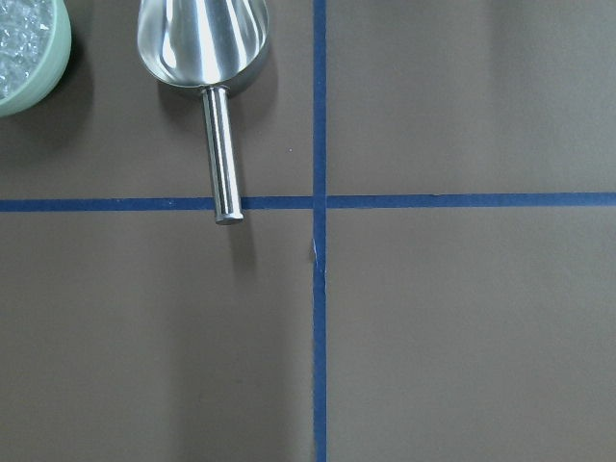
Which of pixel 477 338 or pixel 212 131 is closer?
pixel 212 131

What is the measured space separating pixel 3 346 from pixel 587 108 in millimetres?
493

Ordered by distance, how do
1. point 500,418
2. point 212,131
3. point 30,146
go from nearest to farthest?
point 212,131 → point 500,418 → point 30,146

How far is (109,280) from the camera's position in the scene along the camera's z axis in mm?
353

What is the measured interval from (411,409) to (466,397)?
0.042 metres

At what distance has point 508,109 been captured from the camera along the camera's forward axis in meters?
0.340

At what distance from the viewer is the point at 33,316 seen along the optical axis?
1.165 ft

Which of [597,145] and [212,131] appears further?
[597,145]

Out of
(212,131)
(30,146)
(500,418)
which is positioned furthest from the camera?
(30,146)

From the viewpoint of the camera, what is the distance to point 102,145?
0.358 m

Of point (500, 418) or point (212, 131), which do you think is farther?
point (500, 418)

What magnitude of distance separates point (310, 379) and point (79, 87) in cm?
29.8

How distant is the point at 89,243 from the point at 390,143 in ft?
0.823

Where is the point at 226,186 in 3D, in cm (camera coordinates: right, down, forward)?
(-5.5, -2.9, 29.4)

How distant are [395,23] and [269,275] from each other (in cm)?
22.0

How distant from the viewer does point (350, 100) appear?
34.7 centimetres

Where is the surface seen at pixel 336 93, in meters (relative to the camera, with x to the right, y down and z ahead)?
(0.021, -0.106, 0.348)

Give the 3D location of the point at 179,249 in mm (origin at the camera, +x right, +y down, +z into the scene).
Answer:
(-102, 16, 351)

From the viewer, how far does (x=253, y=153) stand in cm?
35.0

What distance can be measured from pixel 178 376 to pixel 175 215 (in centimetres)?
12.6

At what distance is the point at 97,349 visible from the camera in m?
0.351

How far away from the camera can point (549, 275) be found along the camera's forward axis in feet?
1.090

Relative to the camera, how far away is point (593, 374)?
0.327 m
